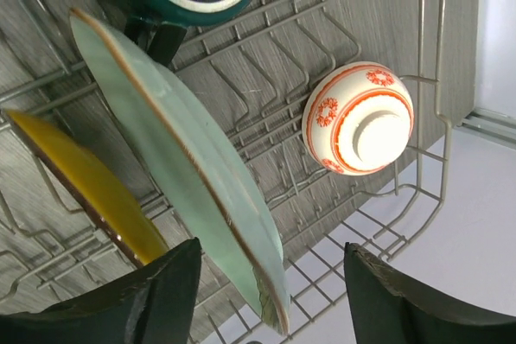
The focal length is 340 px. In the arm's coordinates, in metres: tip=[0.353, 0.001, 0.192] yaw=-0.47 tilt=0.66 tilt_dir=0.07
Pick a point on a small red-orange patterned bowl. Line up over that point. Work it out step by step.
Small red-orange patterned bowl: pixel (358, 120)
Spot straight below the gripper: (271, 247)
Offset right in the image: about 0.155 m
Offset up in the image: about 0.004 m
Image right, in the arm's axes = (cos(yaw), sin(yaw)) = (cos(-0.47), sin(-0.47)) = (0.892, -0.453)
Image up, in the arm's axes = (-sin(yaw), cos(yaw)) = (0.453, 0.892)
Move = offset right * image right + offset up * image up = 0.155 * (0.892, -0.453) + 0.004 * (0.453, 0.892) = (0.140, -0.067) m
Goal = tip + move = (0.353, 0.001) + (0.140, -0.067) = (0.493, -0.066) m
Distance to move = sqrt(0.140^2 + (-0.067)^2) = 0.155 m
Lined up to begin with (within 0.02 m)? 0.155 >= 0.02, so no
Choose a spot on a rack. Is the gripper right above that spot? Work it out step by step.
Rack: pixel (56, 257)
Spot straight below the gripper: (271, 247)
Offset right in the image: about -0.095 m
Offset up in the image: about -0.083 m
Image right, in the arm's axes = (cos(yaw), sin(yaw)) = (cos(-0.47), sin(-0.47)) = (0.892, -0.453)
Image up, in the arm's axes = (-sin(yaw), cos(yaw)) = (0.453, 0.892)
Move = offset right * image right + offset up * image up = -0.095 * (0.892, -0.453) + (-0.083) * (0.453, 0.892) = (-0.122, -0.031) m
Goal = tip + move = (0.353, 0.001) + (-0.122, -0.031) = (0.231, -0.030) m
Distance to move = sqrt((-0.122)^2 + (-0.031)^2) = 0.126 m
Lined up (within 0.02 m)? 0.126 >= 0.02, so no
